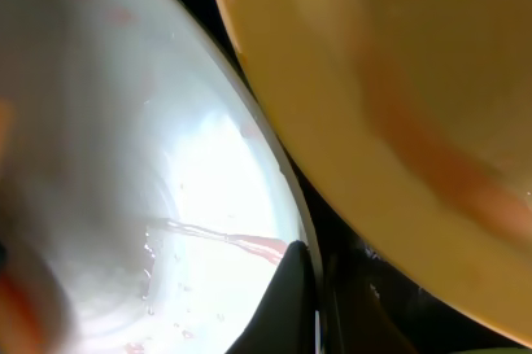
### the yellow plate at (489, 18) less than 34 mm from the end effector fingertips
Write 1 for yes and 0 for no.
0

